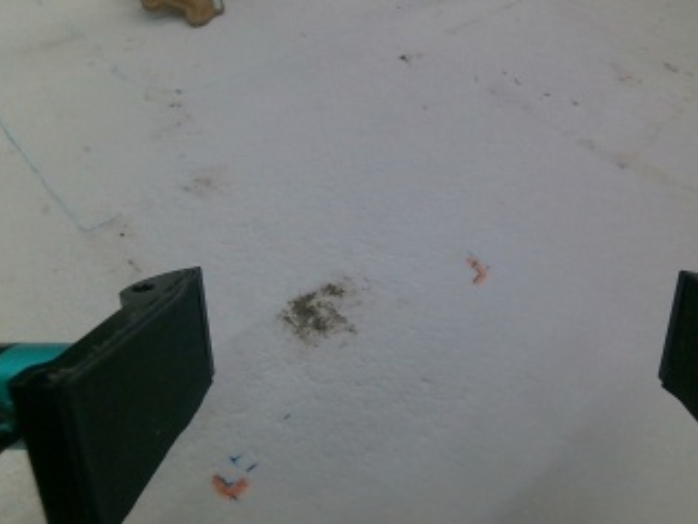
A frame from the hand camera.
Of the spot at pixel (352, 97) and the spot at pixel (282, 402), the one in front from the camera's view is the spot at pixel (282, 402).
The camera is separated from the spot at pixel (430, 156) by 20.0 centimeters.
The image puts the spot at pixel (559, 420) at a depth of 13.0 centimeters.
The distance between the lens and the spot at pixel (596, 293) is 15.6 centimeters.
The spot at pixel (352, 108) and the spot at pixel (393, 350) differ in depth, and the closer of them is the spot at pixel (393, 350).
